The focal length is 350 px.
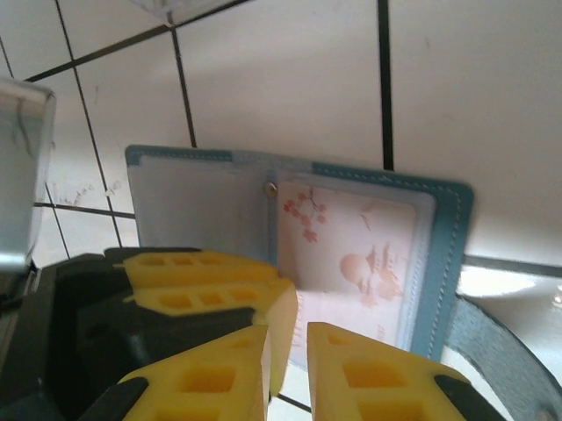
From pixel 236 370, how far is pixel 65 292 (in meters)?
0.08

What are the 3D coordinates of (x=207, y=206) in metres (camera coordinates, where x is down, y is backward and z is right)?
(-0.004, -0.184, -0.039)

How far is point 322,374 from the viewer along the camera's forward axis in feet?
0.21

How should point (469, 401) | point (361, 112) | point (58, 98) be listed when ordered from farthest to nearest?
point (58, 98)
point (361, 112)
point (469, 401)

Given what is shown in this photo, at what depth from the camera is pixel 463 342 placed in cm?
12.6

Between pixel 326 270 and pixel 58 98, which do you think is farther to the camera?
pixel 58 98

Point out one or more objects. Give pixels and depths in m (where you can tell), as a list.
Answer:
- pale card [351, 262]: 0.139 m
- clear box [22, 175]
- teal holder [219, 206]: 0.179 m
- white tiled desk [290, 79]: 0.135 m

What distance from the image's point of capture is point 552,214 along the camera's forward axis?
0.10 m

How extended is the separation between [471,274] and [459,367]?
39 millimetres

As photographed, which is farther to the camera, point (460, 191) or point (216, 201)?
point (216, 201)

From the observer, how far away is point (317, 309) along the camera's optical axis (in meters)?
0.15

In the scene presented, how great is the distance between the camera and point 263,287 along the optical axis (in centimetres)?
13.2

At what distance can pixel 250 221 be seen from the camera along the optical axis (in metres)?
0.17

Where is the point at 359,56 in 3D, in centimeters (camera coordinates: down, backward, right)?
(-5.4, -11.7, 2.7)

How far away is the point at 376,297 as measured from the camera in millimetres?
136

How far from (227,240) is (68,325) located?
0.09 m

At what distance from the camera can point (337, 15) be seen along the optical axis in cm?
11.7

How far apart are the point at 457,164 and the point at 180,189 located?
14.0 cm
